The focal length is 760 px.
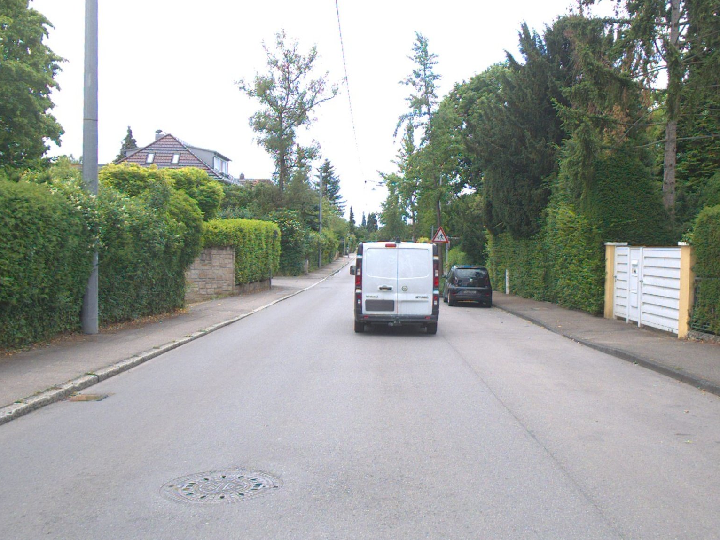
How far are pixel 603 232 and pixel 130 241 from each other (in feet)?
40.6

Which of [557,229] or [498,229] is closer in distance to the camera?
[557,229]

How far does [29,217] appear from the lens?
37.4ft

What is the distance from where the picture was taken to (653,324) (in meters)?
18.4

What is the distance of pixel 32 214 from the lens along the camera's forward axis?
11.6 m

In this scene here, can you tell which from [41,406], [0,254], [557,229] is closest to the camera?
[41,406]

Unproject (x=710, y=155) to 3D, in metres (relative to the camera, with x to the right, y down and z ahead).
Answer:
(18.11, -5.63, 38.36)

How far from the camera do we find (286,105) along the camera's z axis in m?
54.4

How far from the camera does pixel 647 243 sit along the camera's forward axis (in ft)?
67.8

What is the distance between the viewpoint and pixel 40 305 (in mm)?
12651

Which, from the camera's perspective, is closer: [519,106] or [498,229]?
[519,106]

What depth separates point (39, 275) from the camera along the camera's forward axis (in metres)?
12.0

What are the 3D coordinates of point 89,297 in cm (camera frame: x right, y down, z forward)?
(-511, 50, 1460)

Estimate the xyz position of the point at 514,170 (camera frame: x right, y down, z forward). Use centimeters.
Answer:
(597, -364, 2905)

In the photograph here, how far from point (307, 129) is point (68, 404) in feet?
172

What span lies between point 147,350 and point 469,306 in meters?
15.4

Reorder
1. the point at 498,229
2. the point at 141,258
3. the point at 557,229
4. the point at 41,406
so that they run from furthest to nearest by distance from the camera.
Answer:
1. the point at 498,229
2. the point at 557,229
3. the point at 141,258
4. the point at 41,406

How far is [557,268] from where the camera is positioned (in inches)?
1015

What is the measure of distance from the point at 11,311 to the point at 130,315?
18.6ft

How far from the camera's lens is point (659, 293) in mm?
17491

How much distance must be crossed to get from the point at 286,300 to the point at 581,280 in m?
12.1

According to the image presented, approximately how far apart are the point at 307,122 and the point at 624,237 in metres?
40.4

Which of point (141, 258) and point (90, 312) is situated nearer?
point (90, 312)
